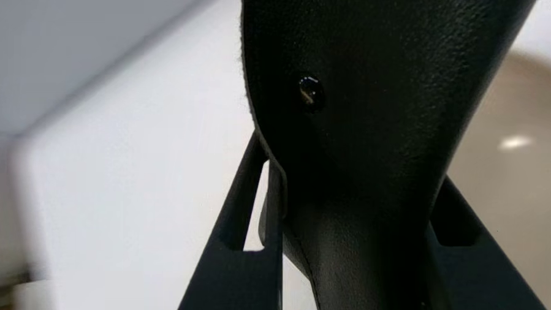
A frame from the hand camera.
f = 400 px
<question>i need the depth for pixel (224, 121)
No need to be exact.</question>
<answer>15 inches</answer>
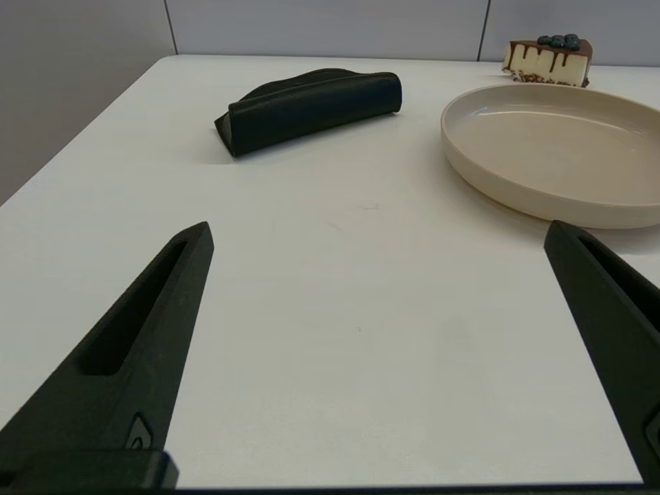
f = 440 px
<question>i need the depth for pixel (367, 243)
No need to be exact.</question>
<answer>12 inches</answer>
